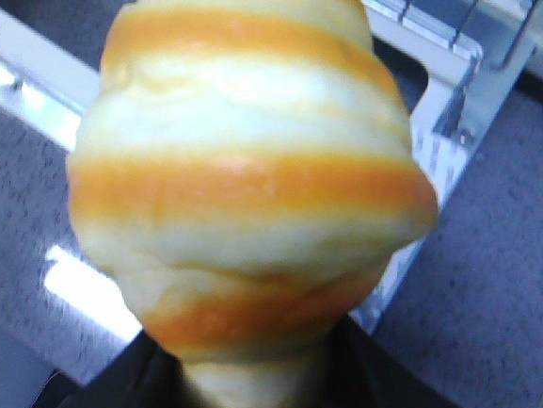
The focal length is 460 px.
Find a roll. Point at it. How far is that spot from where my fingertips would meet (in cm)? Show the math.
Where the fingertips would meet: at (250, 342), depth ≈ 11.7 cm
Roll: at (251, 207), depth ≈ 7.9 cm
Ahead = object depth - fingertip depth = 7.9 - 11.7 = -3.8 cm
Right of the fingertips ≈ -0.1 cm
Down from the fingertips ≈ -3.3 cm
Total distance = √(ahead² + right² + down²) = √((-3.8)² + (-0.1)² + (-3.3)²) = 5.0 cm
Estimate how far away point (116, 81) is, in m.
0.09
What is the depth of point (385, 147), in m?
0.09
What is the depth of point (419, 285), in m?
0.24
